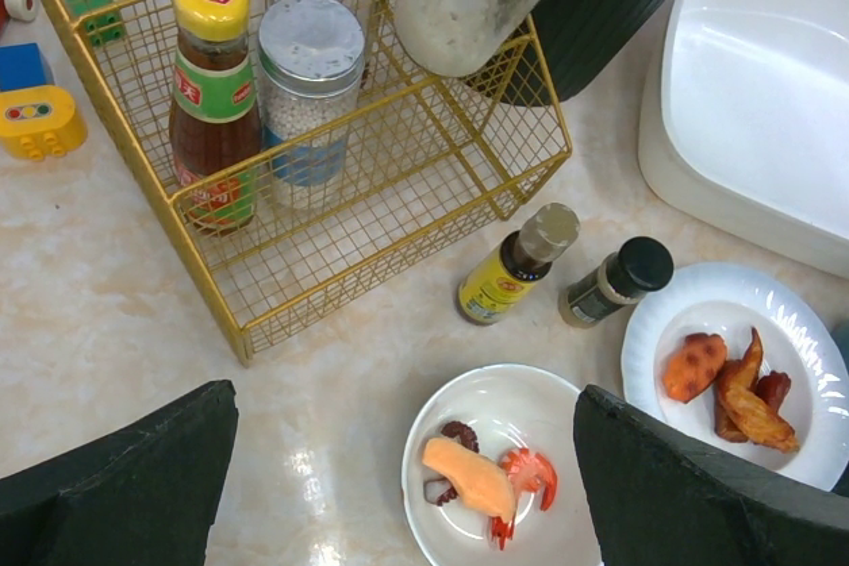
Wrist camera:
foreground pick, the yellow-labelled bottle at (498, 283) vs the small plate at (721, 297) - the yellow-labelled bottle
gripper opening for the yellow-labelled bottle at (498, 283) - 3 centimeters
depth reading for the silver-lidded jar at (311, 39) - 30 centimeters
